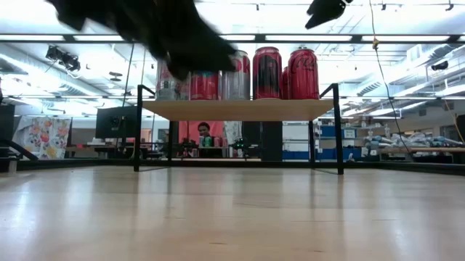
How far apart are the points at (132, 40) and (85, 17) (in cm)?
6.5
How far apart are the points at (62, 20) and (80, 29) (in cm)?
2.6
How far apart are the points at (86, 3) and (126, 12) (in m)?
0.115
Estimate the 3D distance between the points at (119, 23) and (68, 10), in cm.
6.8
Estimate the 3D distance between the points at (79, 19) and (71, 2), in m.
0.024
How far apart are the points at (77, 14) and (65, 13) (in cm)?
1.4
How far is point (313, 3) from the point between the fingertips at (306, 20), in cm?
5.1
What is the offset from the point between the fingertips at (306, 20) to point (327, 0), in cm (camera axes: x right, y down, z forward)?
1.8, -0.9, -6.2
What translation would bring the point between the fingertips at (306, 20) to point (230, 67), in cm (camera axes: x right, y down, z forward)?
-15.9, 15.2, -19.9
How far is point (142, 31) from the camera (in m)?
0.217
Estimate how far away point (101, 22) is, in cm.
27.3
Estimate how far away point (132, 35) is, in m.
0.268
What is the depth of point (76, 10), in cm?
27.6
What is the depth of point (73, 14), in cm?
28.0
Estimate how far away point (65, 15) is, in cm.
27.3
